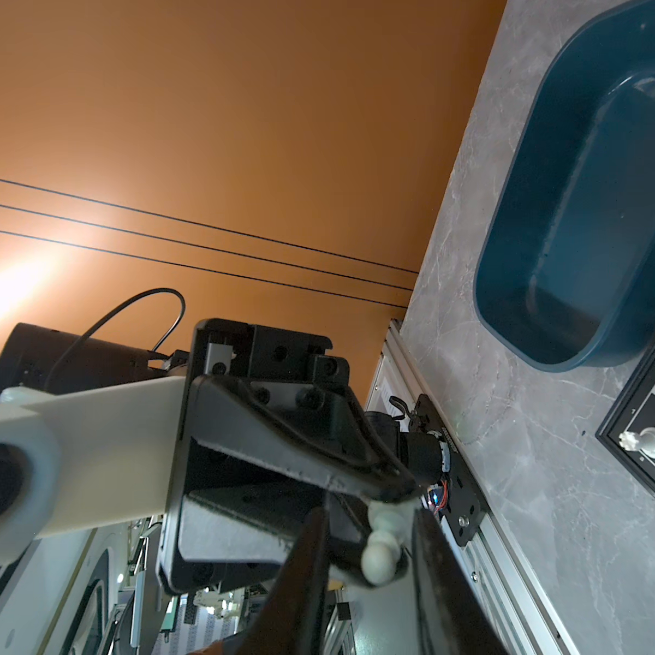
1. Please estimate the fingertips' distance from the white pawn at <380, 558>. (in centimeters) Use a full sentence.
From the fingertips, the distance to the white pawn at <380, 558> comes to 0.8 cm.
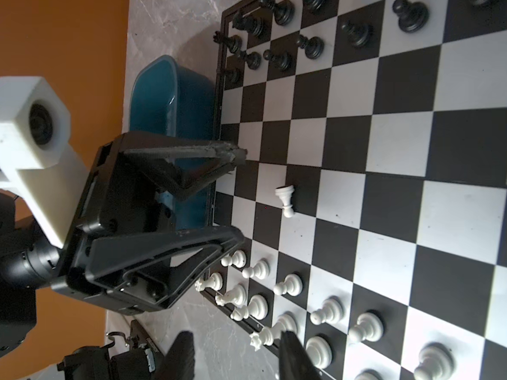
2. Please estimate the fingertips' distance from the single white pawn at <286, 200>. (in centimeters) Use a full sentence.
From the fingertips, the distance to the single white pawn at <286, 200> comes to 16.3 cm.
